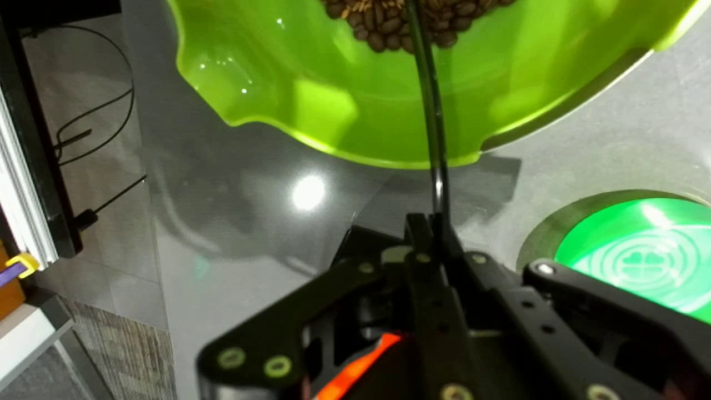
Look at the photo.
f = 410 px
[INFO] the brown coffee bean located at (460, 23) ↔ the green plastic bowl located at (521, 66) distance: 0.04 m
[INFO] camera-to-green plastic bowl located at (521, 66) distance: 0.18 m
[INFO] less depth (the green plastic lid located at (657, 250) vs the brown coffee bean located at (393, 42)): The brown coffee bean
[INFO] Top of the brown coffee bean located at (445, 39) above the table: 0.02 m
